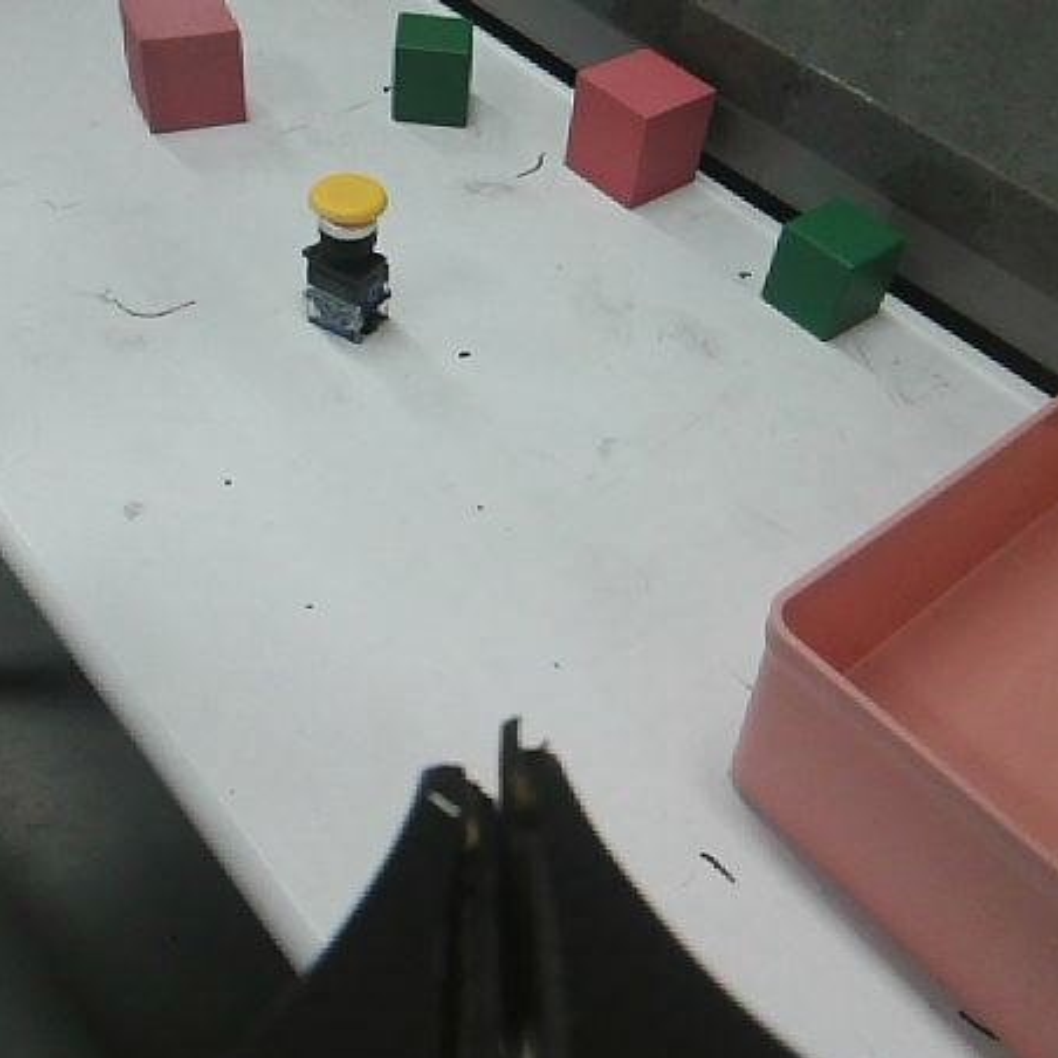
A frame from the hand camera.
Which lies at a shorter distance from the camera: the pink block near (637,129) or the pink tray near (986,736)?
the pink tray
